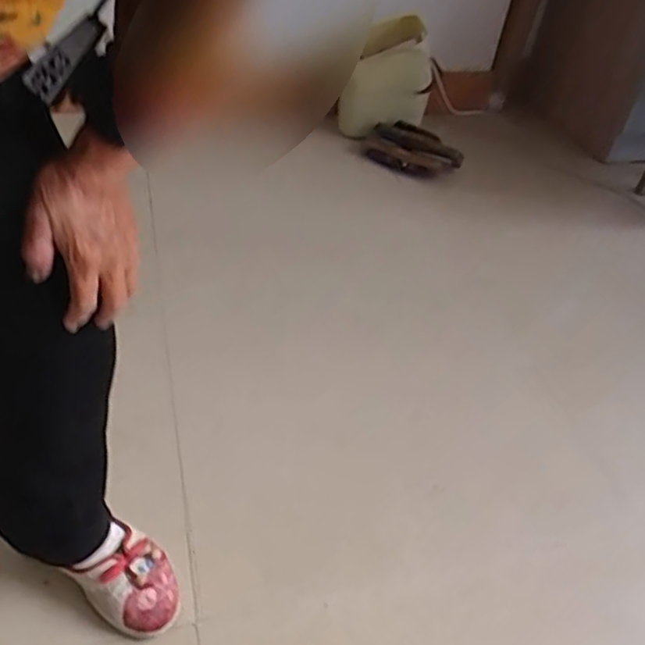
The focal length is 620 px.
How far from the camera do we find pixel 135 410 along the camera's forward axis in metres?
0.882

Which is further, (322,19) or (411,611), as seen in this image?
(322,19)

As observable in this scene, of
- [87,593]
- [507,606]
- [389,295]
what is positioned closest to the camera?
[87,593]

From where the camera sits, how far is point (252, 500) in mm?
900

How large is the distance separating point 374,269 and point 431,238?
5.83 inches

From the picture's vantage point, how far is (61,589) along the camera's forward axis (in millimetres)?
688

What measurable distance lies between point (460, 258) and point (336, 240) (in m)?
0.316

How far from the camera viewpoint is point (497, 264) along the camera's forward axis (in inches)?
53.01

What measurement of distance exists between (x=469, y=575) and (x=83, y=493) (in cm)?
46.8

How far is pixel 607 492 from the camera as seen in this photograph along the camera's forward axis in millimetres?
1024

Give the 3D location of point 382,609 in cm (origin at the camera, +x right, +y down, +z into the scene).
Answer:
(7.0, 33.9, 73.6)

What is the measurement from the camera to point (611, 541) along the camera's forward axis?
1001mm

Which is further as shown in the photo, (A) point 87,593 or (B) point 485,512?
(B) point 485,512

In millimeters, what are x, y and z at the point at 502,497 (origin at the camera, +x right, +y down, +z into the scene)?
(257, 249, 889)

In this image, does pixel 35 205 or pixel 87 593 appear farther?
pixel 87 593

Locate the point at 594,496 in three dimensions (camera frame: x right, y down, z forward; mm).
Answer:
(450, 287, 1031)

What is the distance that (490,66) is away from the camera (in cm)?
175.5

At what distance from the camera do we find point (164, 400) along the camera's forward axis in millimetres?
896

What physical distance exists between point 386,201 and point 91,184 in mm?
1135

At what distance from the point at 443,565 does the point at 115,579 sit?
393 millimetres

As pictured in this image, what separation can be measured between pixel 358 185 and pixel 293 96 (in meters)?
0.345

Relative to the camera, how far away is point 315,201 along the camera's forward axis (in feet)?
5.359

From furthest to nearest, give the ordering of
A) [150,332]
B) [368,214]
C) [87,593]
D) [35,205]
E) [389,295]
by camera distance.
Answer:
[368,214] > [389,295] > [150,332] > [87,593] > [35,205]
